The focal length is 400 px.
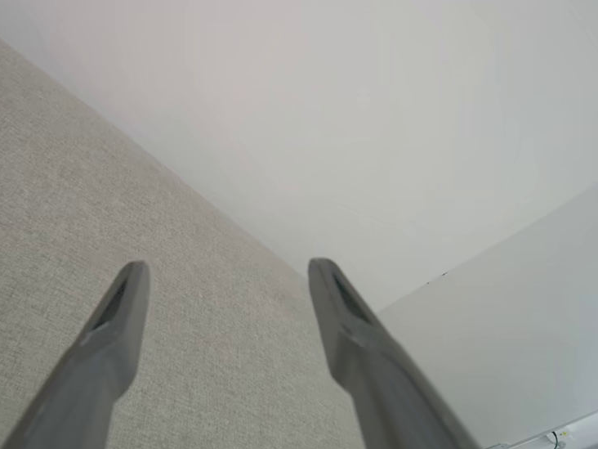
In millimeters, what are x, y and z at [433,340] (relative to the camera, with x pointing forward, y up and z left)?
(952, -257, -291)

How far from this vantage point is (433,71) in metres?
0.579

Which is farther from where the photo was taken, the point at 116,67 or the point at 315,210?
the point at 315,210

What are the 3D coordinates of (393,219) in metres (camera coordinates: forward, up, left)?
(0.749, 0.009, -0.163)

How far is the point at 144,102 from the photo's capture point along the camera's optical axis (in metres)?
0.510

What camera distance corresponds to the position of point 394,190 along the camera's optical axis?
70.7 cm

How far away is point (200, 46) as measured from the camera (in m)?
0.483

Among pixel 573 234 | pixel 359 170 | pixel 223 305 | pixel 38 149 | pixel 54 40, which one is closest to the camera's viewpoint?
pixel 38 149

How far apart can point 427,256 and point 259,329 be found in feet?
1.872

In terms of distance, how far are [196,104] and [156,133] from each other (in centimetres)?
7.3

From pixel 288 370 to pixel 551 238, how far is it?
2.424ft

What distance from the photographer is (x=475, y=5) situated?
1.743 ft

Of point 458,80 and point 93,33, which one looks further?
point 458,80

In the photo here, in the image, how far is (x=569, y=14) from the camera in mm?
571

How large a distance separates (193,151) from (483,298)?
0.682 m

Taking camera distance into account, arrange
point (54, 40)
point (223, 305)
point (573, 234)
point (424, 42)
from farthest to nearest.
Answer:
point (573, 234)
point (424, 42)
point (54, 40)
point (223, 305)

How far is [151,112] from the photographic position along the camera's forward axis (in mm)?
521

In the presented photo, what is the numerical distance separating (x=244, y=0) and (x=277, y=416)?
443 millimetres

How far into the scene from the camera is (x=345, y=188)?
2.233 feet

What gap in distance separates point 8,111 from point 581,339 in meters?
1.051

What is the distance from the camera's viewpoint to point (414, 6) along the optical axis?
1.684 ft

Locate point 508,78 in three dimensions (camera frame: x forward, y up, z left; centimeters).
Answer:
(61.6, 20.9, -29.7)

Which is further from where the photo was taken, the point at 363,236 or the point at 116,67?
the point at 363,236
